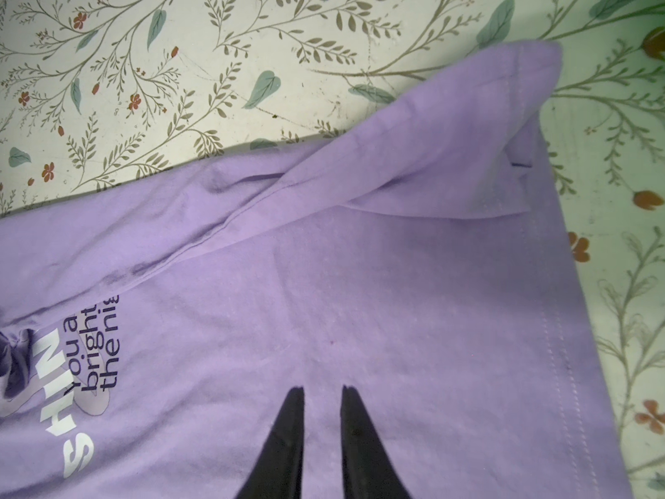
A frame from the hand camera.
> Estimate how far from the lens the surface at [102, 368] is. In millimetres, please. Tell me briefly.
Approximately 217 mm.
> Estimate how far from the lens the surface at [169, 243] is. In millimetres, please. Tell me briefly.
Approximately 204 mm.
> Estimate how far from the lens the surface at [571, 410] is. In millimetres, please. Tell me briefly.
Approximately 146 mm.
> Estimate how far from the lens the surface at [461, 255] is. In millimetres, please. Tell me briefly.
Approximately 160 mm.
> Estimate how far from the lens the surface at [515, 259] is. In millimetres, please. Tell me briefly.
Approximately 154 mm.
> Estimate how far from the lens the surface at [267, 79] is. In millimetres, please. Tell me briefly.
Approximately 195 mm.
